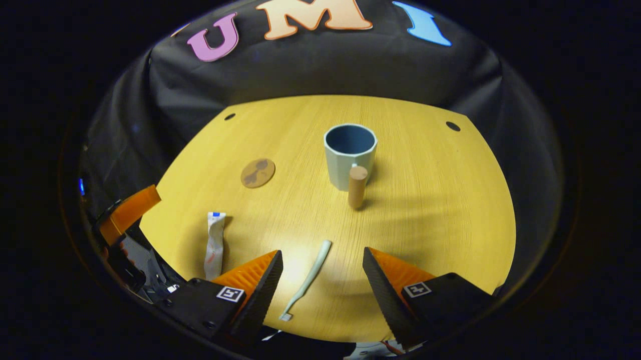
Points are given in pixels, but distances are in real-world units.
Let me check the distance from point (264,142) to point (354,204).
31.2 centimetres
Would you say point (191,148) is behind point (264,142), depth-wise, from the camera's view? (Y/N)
Y
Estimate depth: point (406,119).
39.7 centimetres
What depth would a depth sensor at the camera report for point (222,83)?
49.7 centimetres
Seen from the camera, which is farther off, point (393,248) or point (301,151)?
point (301,151)
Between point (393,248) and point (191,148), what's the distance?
73.9 centimetres
